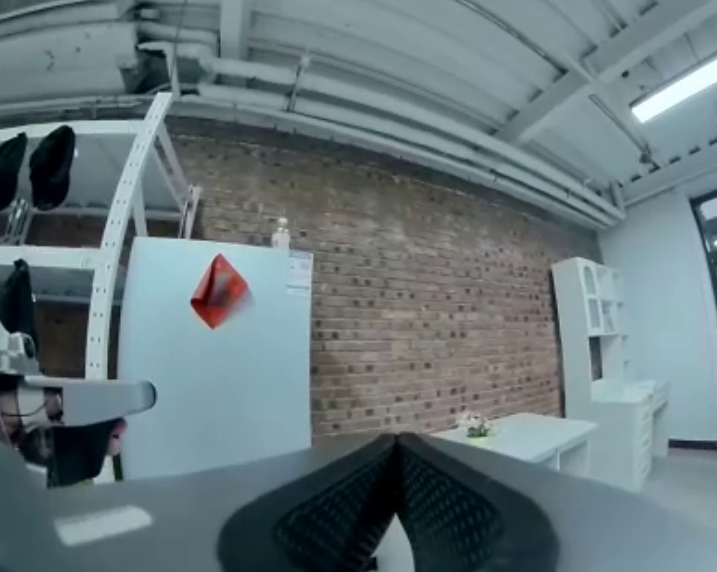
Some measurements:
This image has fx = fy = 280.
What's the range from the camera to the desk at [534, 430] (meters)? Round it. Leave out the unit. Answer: 1.2
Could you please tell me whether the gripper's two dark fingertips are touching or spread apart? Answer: The two dark fingertips are touching at their tips.
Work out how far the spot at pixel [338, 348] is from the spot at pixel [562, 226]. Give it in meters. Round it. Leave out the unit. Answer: 2.5
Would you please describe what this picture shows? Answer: A wide-angle view past a gripper's dark fingers shows a room with a brick wall, a white panel with a red diamond-shaped decoration, white shelving and furniture, and pipes along the ceiling.
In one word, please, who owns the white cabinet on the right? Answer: Unknown
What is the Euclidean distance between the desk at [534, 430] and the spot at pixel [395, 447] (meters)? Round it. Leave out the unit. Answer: 1.7
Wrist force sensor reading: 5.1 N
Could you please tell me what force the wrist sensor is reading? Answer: The wrist force sensor is reading 5.1 N.
